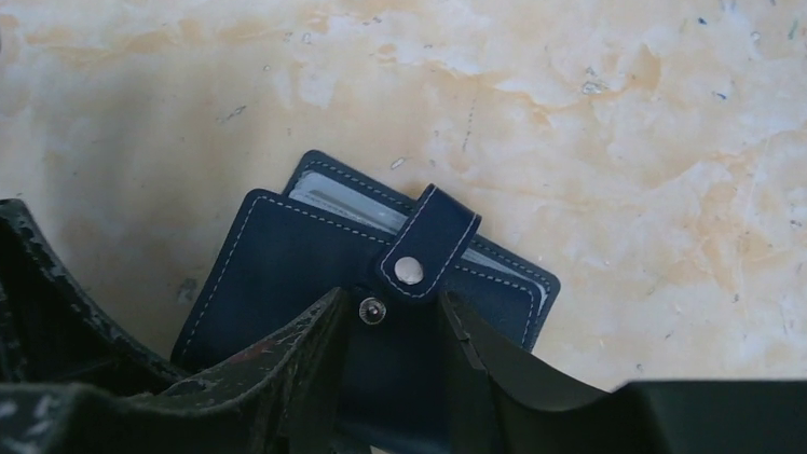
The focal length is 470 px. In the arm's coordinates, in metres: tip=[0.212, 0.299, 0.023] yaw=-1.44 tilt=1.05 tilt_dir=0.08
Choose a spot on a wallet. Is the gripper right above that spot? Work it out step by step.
Wallet: at (325, 236)
Spot straight below the gripper: (387, 299)
Error right in the image ≈ -0.020 m
Error up in the image ≈ 0.021 m
Image right, in the arm's axes = (cos(yaw), sin(yaw)) = (cos(-1.44), sin(-1.44)) = (0.130, -0.991)
Image up, in the arm's axes = (-sin(yaw), cos(yaw)) = (0.991, 0.130)
Move = error right × image right + error up × image up = -0.020 × (0.130, -0.991) + 0.021 × (0.991, 0.130) = (0.018, 0.023) m
New position = tip + move = (0.212, 0.299) + (0.018, 0.023) = (0.230, 0.322) m
Distance to move = √(0.018² + 0.023²) = 0.029 m
Lined up (within 0.02 m)? 0.029 ≥ 0.02, so no
